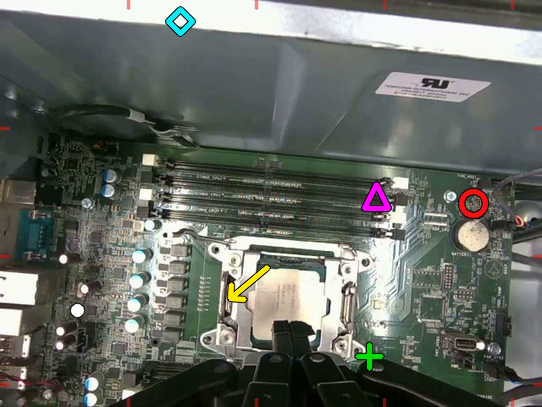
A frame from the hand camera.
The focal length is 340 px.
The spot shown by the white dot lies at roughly 205 mm from the camera.
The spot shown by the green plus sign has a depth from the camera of 209 mm.
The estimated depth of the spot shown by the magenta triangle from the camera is 210 mm.
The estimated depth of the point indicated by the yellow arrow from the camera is 202 mm.
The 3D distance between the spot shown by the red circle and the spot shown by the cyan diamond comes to 216 mm.
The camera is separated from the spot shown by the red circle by 216 mm.
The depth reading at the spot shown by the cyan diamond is 64 mm.
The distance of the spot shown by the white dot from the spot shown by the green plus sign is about 183 mm.
